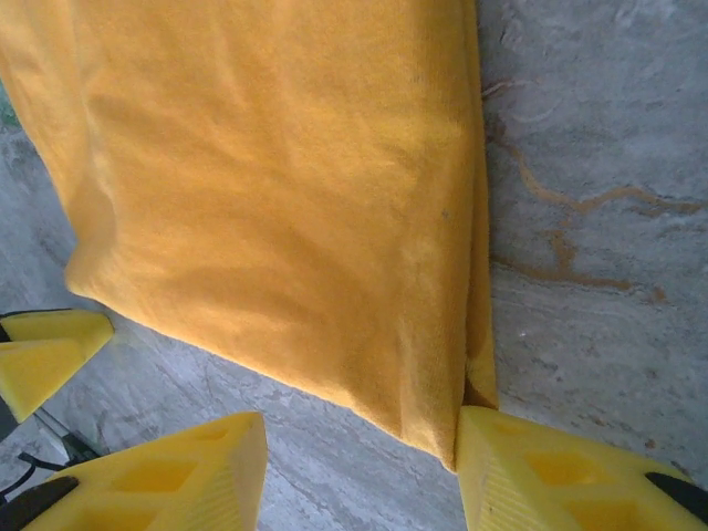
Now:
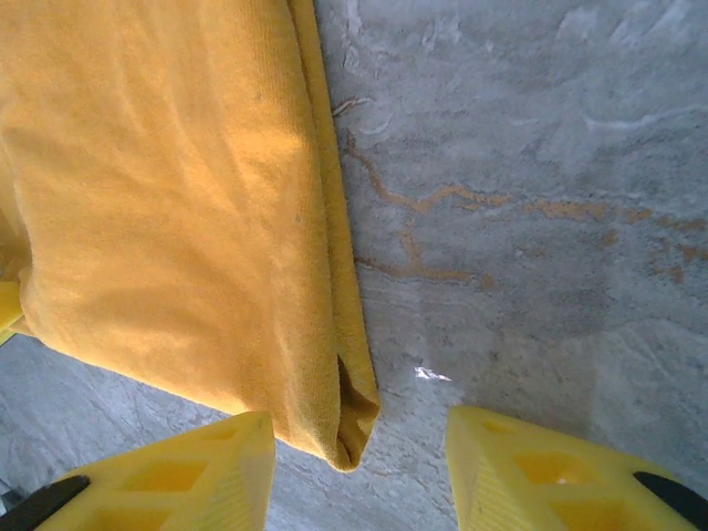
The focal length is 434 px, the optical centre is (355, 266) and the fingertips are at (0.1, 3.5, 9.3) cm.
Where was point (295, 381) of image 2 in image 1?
[417, 380]
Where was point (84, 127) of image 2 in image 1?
[176, 98]
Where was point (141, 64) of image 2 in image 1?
[247, 31]
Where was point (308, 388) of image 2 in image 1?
[432, 391]
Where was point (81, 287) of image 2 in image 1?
[167, 262]
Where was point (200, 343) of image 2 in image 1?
[302, 329]
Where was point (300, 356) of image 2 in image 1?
[427, 357]
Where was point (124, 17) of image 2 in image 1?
out of view
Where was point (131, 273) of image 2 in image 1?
[222, 252]
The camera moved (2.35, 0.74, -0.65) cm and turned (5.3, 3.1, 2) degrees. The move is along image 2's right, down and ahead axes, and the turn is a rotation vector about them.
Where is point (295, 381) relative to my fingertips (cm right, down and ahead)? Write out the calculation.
In image 1: (417, 380)
Lens distortion: small
Without the rotation = (417, 380) rotated by (-5.3, -3.1, -2) degrees = (399, 421)
Disparity in x = 399 − 295 = 104 px
Pixels from centre = 399 − 355 = 44 px
Depth = (focal length × move right − pixels from centre × move ahead) ÷ disparity = (434 × 2.35 − 44 × (-0.65)) ÷ 104 = (1019.9 − (-28.6)) ÷ 104 = 1048.5 ÷ 104 = 10.1 cm
Right of the camera = (x − centre x) × depth ÷ focal length = (295 − 355) × 10.1 ÷ 434 = -1.4 cm
Down from the camera = (y − centre y) × depth ÷ focal length = (381 − 266) × 10.1 ÷ 434 = 2.7 cm
Offset = (right, down, depth) − fingertips = (-1.4, 2.7, 10.1) − (0.1, 3.5, 9.3) = (-1.5, -0.8, 0.8) cm
Is that point where the fingertips would close? maybe
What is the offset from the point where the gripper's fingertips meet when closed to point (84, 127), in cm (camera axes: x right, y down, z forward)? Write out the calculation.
In image 1: (176, 98)
Lens distortion: small
Without the rotation = (176, 98) rotated by (-5.3, -3.1, -2) degrees = (149, 146)
Disparity in x = 149 − 84 = 65 px
Pixels from centre = 149 − 355 = -206 px
Depth = (focal length × move right − pixels from centre × move ahead) ÷ disparity = (434 × 2.35 − (-206) × (-0.65)) ÷ 65 = (1019.9 − 133.9) ÷ 65 = 886 ÷ 65 = 13.6 cm
Right of the camera = (x − centre x) × depth ÷ focal length = (84 − 355) × 13.6 ÷ 434 = -8.5 cm
Down from the camera = (y − centre y) × depth ÷ focal length = (127 − 266) × 13.6 ÷ 434 = -4.4 cm
Offset = (right, down, depth) − fingertips = (-8.5, -4.4, 13.6) − (0.1, 3.5, 9.3) = (-8.6, -7.9, 4.3) cm
Is that point where the fingertips would close? no
